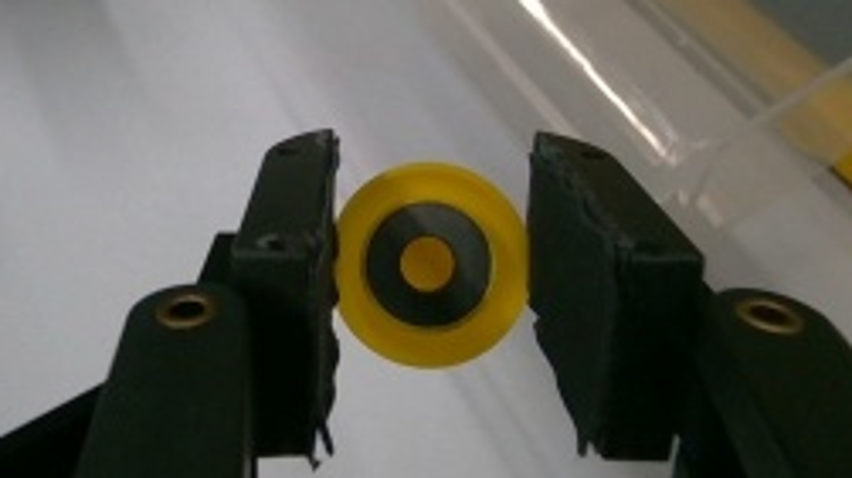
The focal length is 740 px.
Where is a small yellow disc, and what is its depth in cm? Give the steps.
Pixel: (432, 262)
Edges: (432, 164), (432, 364)
Size in the image = 364 - 164 = 200 px
True size ~ 2.4 cm
Distance from the camera = focal length * true size / size in the image = 740 * 2.4 / 200 = 8.9 cm
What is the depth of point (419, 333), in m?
0.09
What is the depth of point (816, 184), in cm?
23.1
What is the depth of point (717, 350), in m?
0.06
